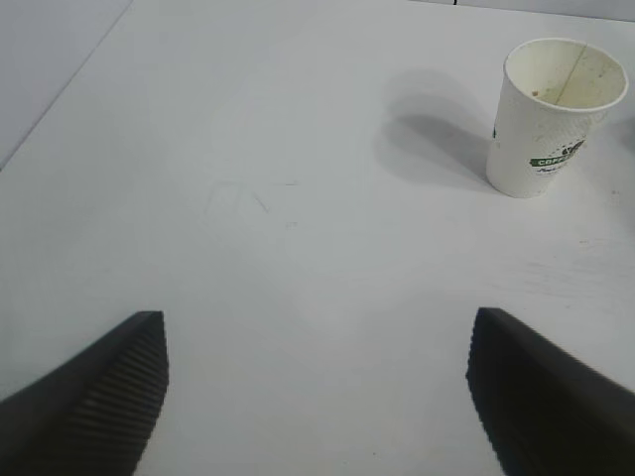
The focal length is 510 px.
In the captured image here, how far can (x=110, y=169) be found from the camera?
0.496 metres

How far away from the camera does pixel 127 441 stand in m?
0.101

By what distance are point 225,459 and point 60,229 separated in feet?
0.824

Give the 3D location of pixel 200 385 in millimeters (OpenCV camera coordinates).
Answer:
(-88, 115, 370)

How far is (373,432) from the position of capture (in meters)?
0.350

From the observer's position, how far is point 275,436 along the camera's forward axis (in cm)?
34.9

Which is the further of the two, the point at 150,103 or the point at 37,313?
the point at 150,103

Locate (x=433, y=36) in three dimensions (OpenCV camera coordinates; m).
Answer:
(0.134, -0.232, 0.632)

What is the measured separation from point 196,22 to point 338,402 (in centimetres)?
50.6

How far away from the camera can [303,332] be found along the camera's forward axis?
394 mm

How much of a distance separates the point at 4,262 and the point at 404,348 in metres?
0.336

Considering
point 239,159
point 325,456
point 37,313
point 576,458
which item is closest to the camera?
point 576,458

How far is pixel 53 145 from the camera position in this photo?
20.34 inches

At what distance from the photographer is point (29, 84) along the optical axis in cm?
52.3

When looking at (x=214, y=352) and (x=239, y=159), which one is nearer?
(x=214, y=352)

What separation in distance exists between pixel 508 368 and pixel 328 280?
1.050ft

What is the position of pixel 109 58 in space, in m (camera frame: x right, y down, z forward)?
(-0.250, -0.196, 0.604)

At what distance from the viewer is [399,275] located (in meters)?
0.425

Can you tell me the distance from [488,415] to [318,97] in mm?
486

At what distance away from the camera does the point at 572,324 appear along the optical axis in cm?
39.7

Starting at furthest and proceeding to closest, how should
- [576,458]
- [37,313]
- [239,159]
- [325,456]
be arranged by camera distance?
[239,159] > [37,313] > [325,456] > [576,458]

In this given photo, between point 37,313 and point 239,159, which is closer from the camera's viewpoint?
point 37,313

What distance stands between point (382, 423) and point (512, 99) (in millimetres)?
259
